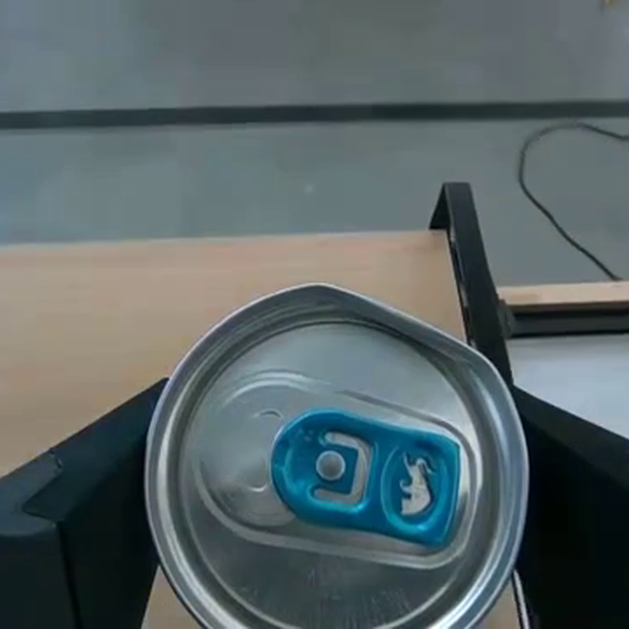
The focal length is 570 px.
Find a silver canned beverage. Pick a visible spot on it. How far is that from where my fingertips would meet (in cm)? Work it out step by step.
Where the fingertips would meet: at (344, 410), depth ≈ 10.9 cm
Silver canned beverage: at (336, 465), depth ≈ 8.3 cm
Forward = object depth - fingertip depth = 8.3 - 10.9 = -2.6 cm
Right of the fingertips ≈ -0.4 cm
Down from the fingertips ≈ 0.4 cm
Straight-line distance = sqrt(forward^2 + right^2 + down^2) = sqrt((-2.6)^2 + (-0.4)^2 + 0.4^2) = 2.7 cm
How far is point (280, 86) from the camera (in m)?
1.67
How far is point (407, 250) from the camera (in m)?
0.28
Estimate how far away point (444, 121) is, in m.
1.59
